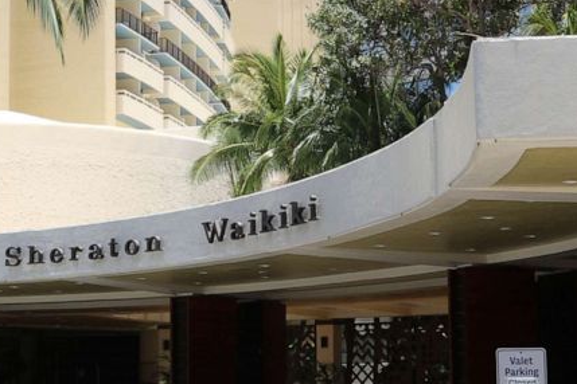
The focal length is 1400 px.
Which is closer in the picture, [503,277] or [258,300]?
[503,277]

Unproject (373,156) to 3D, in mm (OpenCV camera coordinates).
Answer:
(1259, -535, 21120)

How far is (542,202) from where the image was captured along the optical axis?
778 inches

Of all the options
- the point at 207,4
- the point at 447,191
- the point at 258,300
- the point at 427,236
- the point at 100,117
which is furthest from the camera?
the point at 207,4

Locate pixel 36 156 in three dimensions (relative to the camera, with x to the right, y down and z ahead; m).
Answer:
(-7.66, -1.08, 42.16)

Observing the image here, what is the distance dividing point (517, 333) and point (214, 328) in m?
9.03

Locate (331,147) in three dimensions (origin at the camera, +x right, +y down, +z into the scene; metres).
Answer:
(1.18, -1.25, 38.87)

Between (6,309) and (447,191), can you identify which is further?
(6,309)

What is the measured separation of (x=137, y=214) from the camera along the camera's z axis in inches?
1711

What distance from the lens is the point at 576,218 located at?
22.2 m

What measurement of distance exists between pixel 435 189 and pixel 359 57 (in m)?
22.0

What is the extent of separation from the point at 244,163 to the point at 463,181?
86.5 ft

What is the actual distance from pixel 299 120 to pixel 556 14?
304 inches

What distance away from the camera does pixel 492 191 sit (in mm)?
18374

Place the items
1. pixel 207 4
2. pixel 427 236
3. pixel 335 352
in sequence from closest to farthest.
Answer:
1. pixel 427 236
2. pixel 335 352
3. pixel 207 4

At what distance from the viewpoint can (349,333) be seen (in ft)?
128

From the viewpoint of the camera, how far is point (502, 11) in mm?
39468

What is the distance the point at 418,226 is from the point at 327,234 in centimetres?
176

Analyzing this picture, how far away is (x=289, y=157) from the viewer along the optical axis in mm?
41340

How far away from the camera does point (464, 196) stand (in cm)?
1869

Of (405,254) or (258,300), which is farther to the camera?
(258,300)

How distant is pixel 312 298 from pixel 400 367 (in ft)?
11.7

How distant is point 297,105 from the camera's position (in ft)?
140
